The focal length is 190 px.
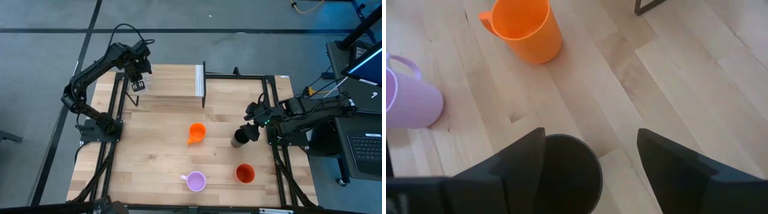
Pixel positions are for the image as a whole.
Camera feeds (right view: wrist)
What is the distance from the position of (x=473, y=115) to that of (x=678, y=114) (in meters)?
0.330

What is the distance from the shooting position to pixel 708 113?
10.64 inches

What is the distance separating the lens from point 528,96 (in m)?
0.323

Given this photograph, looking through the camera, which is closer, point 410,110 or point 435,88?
point 410,110

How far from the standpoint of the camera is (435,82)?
36.1cm

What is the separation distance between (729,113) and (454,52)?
47.4cm

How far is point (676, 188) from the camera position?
74 mm

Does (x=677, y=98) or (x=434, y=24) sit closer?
(x=677, y=98)

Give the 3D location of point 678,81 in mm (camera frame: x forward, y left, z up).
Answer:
(288, -151, 38)

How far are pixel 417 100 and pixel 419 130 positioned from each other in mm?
84

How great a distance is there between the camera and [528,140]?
0.274 feet

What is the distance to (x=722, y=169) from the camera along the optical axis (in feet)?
0.208

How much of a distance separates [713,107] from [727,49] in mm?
94

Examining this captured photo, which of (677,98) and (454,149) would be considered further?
(454,149)

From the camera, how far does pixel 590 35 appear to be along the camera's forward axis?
33.0cm

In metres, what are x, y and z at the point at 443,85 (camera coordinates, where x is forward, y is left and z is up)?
(0.357, 0.248, 0.040)

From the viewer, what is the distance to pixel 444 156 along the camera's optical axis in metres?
0.323
